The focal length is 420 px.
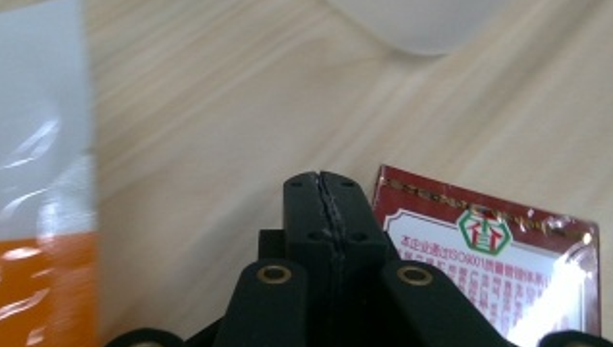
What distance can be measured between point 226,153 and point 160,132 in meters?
0.024

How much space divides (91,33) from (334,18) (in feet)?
0.304

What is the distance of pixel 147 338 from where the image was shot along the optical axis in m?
0.059

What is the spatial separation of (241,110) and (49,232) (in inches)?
2.93

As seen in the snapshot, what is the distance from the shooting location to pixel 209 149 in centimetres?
13.8

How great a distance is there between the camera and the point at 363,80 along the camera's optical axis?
155 mm

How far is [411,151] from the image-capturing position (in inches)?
5.69

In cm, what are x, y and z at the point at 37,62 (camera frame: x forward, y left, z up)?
(10.2, 6.8, 2.8)

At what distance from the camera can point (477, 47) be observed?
0.546 feet

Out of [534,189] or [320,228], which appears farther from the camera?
[534,189]

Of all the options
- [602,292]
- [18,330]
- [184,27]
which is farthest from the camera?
[184,27]

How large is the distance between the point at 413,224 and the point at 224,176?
0.062 metres

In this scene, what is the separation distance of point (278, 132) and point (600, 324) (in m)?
0.114

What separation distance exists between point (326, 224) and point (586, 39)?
0.153 meters

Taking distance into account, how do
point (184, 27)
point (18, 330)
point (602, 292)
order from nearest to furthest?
1. point (18, 330)
2. point (602, 292)
3. point (184, 27)

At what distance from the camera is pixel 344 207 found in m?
0.091

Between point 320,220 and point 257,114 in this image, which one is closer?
point 320,220

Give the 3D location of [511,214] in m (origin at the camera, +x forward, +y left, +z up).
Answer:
(0.138, -0.066, -0.013)

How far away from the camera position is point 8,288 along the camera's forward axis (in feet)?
0.276

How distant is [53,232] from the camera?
8.9 centimetres

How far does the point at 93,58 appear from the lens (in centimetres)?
14.8

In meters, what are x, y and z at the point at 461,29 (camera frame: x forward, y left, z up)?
(0.168, -0.060, 0.056)

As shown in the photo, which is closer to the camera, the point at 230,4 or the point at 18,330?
the point at 18,330
